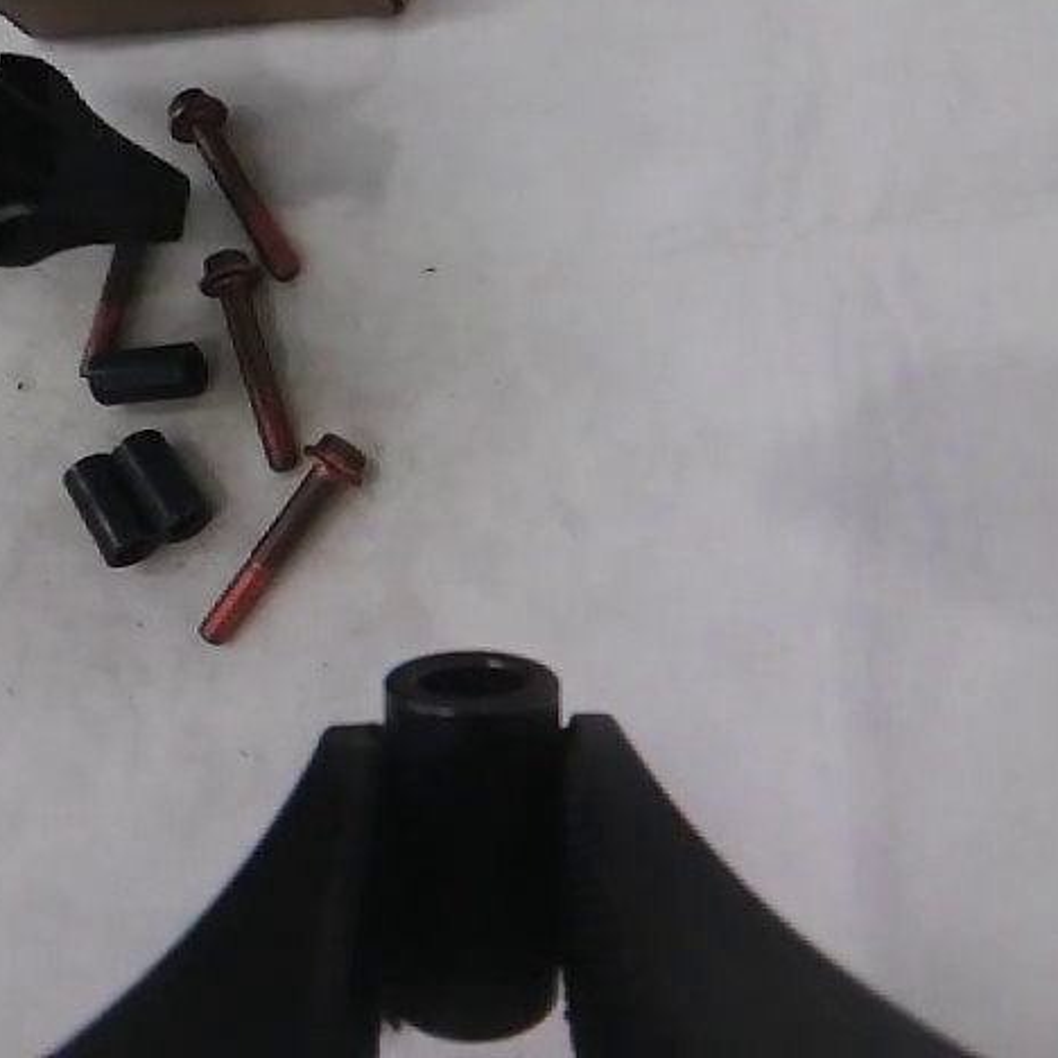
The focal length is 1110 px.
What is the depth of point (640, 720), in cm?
30.8
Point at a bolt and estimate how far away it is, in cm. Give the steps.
Position in the image: (342, 464)
Endpoints: (230, 639), (348, 443)
Apparent size = √((348 − 230)² + (639 − 443)²) = 229 px
True size ≈ 7.2 cm
Depth = focal length × true size / apparent size = 1110 × 7.2 / 229 = 34.9 cm
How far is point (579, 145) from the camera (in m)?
0.350
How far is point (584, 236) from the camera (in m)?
0.343
